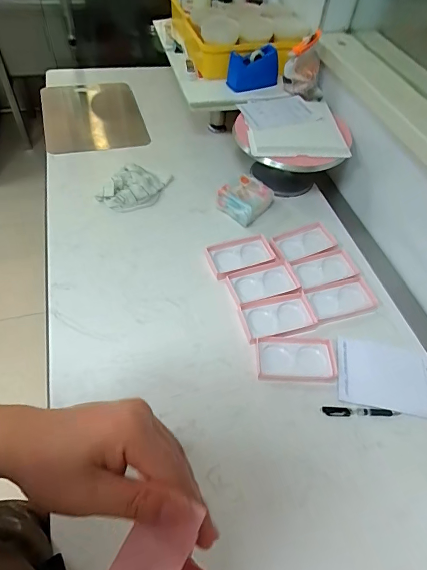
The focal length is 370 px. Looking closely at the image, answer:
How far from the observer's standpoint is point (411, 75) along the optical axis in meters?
0.90

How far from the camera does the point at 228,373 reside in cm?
69.1

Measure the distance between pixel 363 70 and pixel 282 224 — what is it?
0.46m

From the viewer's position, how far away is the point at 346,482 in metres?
0.60

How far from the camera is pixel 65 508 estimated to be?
0.757 ft

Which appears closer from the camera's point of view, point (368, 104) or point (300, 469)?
point (300, 469)

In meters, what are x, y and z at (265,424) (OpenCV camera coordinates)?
(0.090, 0.242, 0.650)

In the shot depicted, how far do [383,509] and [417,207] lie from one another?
771 millimetres

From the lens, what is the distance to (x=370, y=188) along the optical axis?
1.03 meters

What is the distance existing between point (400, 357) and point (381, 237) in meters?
0.45

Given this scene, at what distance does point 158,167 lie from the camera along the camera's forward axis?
1055 mm

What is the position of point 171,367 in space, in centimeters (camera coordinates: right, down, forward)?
(-7.7, 15.3, 69.1)

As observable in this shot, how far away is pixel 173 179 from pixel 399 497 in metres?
0.87

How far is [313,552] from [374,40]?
117.6 centimetres

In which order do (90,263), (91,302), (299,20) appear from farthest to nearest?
(299,20) → (90,263) → (91,302)

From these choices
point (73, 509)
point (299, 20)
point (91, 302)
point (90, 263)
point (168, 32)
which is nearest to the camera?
point (73, 509)

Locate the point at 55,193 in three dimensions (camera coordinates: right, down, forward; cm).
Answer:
(-38.8, -22.4, 91.8)

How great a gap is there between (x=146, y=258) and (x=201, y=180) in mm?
315

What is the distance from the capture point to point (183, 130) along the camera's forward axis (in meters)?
1.25

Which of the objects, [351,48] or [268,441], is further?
[351,48]

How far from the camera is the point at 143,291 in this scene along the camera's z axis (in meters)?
0.80

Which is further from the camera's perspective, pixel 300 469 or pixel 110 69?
pixel 110 69

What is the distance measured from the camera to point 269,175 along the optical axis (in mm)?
1025
